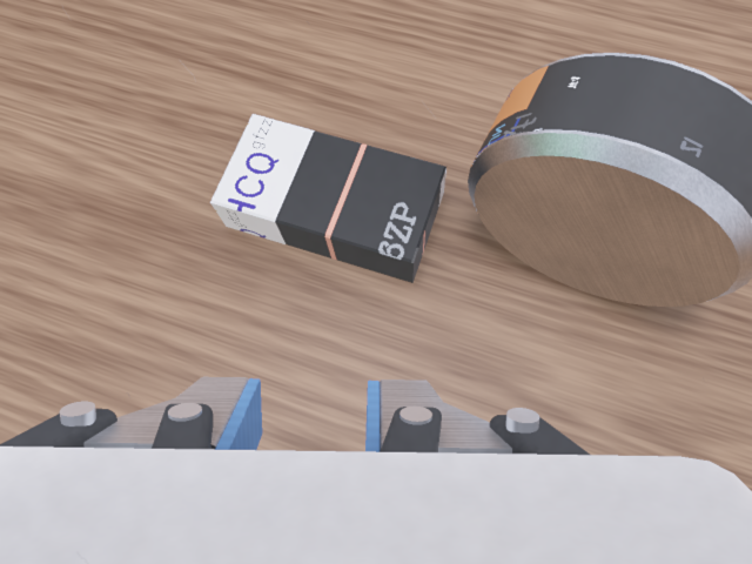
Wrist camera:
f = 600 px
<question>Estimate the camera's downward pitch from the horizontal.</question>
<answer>About 70°</answer>
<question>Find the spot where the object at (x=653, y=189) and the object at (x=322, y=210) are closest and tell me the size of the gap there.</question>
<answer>About 0.6 inches</answer>
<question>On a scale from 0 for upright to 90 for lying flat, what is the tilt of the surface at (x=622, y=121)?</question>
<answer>About 80°</answer>
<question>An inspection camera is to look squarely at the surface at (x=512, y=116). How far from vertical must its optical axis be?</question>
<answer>About 57°</answer>
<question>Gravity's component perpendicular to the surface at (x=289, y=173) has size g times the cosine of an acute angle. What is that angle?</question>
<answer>About 0°</answer>
